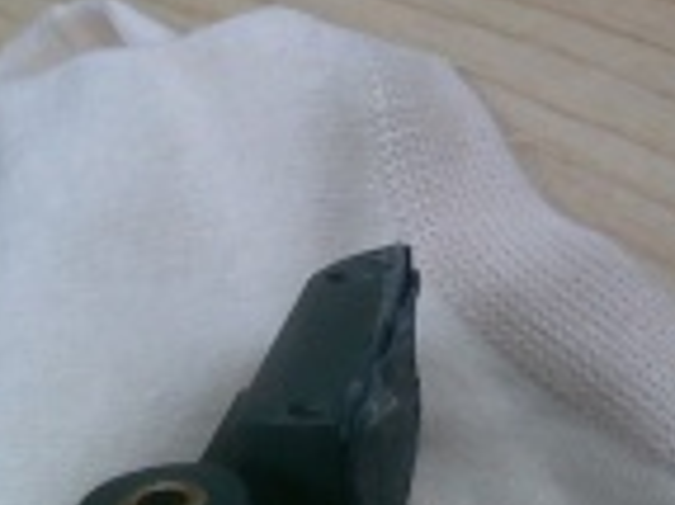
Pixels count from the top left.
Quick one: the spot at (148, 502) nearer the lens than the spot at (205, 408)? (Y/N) Y.
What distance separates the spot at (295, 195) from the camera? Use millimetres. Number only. 104
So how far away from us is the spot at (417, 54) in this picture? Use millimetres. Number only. 134
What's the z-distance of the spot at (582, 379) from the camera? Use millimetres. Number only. 105
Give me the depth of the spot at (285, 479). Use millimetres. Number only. 69
